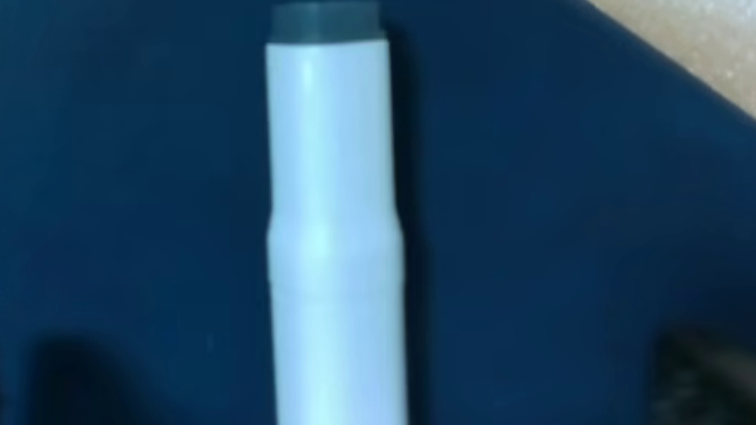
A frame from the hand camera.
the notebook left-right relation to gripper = left
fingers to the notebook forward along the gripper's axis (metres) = 0.04
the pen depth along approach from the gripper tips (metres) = 0.02
